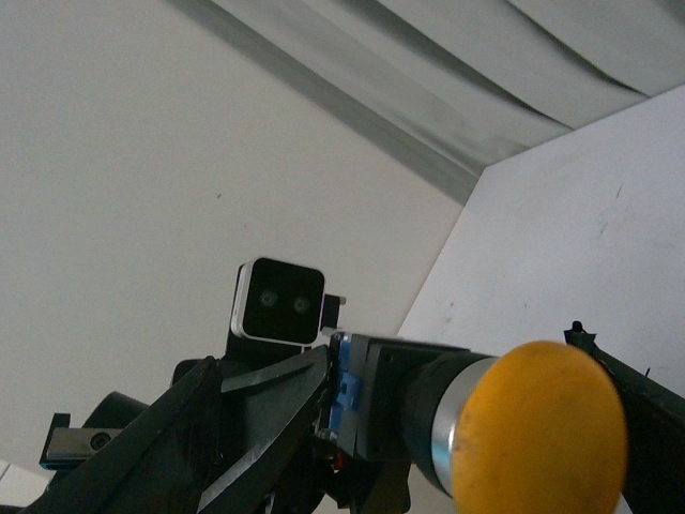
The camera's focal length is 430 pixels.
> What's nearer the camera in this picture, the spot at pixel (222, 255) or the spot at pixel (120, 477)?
The spot at pixel (120, 477).
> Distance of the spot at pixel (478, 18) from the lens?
50.3 cm.
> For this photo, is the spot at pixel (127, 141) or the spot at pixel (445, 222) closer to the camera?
The spot at pixel (127, 141).
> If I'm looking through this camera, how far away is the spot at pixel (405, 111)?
79.7 cm.
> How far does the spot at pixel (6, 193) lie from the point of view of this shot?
68.4 cm.
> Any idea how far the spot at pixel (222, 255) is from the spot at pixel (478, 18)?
54.0 cm.
